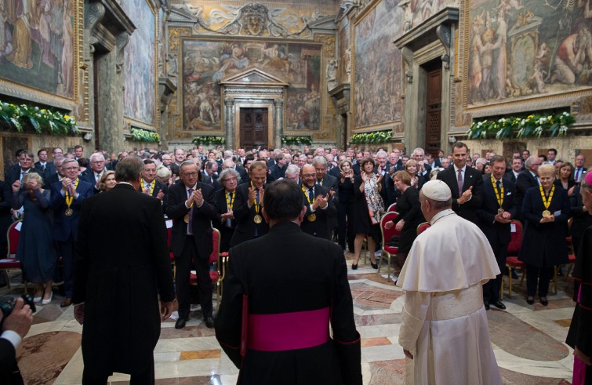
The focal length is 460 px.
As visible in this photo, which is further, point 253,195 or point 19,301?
point 253,195

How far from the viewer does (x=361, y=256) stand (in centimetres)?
910

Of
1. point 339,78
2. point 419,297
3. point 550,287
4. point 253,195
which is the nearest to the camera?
point 419,297

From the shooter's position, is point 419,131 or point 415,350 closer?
point 415,350

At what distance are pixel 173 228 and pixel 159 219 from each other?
1983mm

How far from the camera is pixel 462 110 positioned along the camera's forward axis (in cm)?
1378

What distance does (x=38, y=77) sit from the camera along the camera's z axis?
9430 millimetres

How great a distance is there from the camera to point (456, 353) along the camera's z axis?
2.95 meters

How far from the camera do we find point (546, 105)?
9.89m

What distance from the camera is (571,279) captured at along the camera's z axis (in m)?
7.33

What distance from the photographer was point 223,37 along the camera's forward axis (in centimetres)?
2689

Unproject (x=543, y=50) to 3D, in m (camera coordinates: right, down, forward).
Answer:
(5.48, -3.14, 10.14)

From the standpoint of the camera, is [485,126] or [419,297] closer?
[419,297]

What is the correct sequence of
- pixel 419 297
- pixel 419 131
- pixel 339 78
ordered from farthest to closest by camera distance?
pixel 339 78 → pixel 419 131 → pixel 419 297

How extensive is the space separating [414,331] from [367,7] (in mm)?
21507

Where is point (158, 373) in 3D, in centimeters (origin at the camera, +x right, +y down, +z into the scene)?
(-126, 167, 423)

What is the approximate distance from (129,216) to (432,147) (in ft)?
47.6

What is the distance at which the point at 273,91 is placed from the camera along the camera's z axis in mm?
27641

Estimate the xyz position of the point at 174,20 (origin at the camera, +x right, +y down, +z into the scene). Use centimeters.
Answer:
(-696, -984, 2628)

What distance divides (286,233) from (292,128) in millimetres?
26407

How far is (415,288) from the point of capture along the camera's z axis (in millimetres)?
2926

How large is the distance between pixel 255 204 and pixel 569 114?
7418 millimetres

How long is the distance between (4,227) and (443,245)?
6998 millimetres
